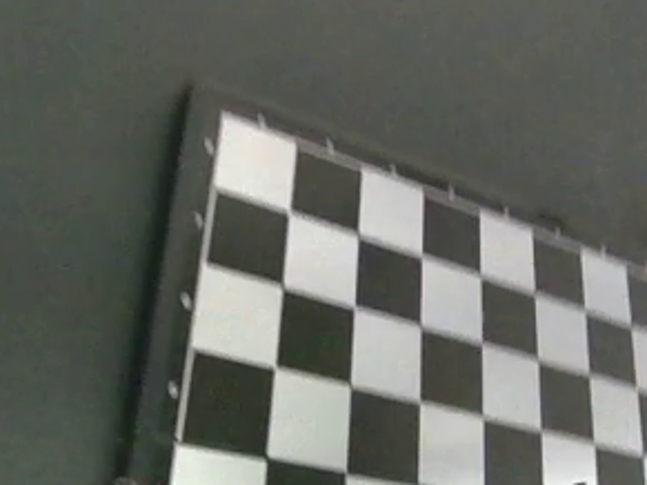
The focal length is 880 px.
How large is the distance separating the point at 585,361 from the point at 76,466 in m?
0.229

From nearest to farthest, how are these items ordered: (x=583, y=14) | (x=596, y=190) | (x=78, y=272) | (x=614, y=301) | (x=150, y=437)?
1. (x=150, y=437)
2. (x=78, y=272)
3. (x=614, y=301)
4. (x=596, y=190)
5. (x=583, y=14)

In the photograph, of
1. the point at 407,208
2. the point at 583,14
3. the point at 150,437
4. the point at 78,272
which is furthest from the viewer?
the point at 583,14

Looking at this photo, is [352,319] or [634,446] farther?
[634,446]

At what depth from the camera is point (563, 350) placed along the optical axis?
1.274 ft

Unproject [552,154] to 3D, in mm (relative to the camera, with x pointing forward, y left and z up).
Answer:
(460, -122, 47)

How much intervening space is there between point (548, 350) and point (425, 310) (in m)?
0.067

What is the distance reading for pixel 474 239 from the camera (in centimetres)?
38.6

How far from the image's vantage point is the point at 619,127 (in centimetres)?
50.2

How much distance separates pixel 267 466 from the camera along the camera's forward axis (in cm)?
29.5

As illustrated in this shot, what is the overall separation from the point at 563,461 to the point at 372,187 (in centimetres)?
14.1

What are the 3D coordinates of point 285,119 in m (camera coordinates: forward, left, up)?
(0.356, 0.015, 0.050)

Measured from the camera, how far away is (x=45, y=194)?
12.09 inches

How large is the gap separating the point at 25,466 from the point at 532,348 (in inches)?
8.41

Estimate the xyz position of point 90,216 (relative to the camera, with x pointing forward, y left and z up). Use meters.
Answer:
(0.312, 0.083, 0.009)

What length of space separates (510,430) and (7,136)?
0.224 m

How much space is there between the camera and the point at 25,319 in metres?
0.288

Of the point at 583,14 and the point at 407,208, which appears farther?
the point at 583,14

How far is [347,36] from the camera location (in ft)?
1.356

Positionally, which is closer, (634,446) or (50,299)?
(50,299)

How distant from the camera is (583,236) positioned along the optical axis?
16.69 inches

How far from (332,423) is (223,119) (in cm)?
12.3

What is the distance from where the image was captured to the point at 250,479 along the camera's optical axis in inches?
11.43
